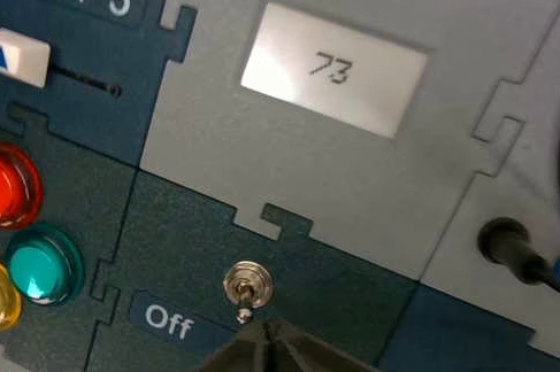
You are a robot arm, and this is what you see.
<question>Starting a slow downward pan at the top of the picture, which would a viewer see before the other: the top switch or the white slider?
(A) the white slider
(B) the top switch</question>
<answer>(A)</answer>
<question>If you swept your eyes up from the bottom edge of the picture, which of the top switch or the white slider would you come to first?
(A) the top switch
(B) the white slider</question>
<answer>(A)</answer>
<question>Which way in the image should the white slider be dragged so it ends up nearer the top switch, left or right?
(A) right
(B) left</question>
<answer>(A)</answer>
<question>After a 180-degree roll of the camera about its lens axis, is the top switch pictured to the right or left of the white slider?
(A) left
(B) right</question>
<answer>(A)</answer>
